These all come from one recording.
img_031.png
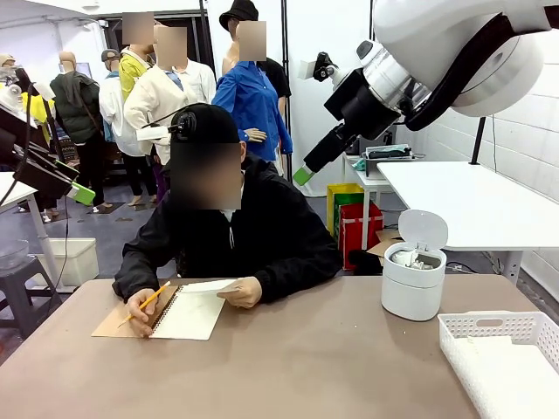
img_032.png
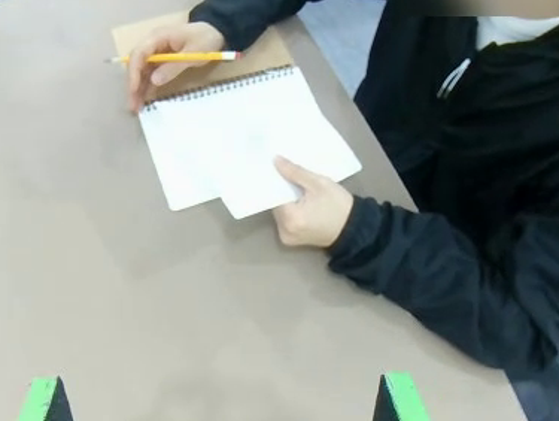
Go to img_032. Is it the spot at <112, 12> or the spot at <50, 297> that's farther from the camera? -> The spot at <112, 12>.
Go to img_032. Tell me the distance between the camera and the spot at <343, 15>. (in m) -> 1.910 metres.
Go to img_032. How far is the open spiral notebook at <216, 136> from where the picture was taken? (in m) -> 0.619 metres.
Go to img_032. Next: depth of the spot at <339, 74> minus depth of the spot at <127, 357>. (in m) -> 1.293 metres.
